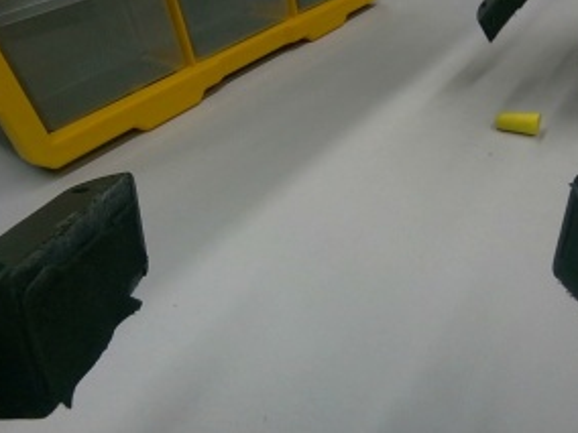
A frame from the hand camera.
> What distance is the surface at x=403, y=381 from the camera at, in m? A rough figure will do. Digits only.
0.15
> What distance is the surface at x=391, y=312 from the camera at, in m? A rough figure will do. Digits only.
0.17
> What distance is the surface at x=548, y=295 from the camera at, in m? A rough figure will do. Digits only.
0.17
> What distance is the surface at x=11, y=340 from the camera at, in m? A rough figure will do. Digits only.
0.06
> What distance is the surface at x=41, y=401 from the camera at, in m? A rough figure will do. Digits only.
0.07
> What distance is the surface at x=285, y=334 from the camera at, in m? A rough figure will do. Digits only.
0.17
